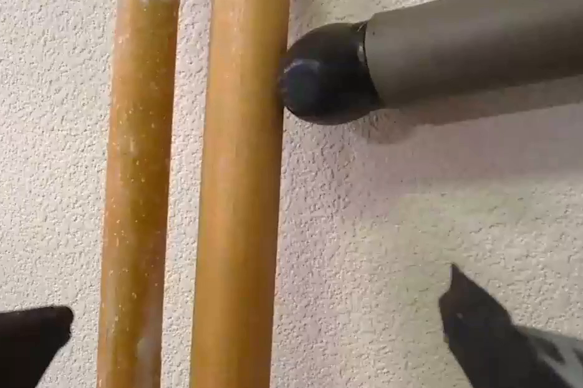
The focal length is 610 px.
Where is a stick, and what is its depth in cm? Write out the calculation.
Position in the image: (239, 195)
Edges: (193, 316), (271, 320)
Size in the image = √((271 - 193)² + (320 - 316)²) = 78 px
True size ≈ 2.8 cm
Distance = focal length · true size / size in the image = 610 · 2.8 / 78 = 21.9 cm
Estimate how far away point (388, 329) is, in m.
0.275
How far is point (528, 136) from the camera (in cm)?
22.1
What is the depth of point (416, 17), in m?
0.192
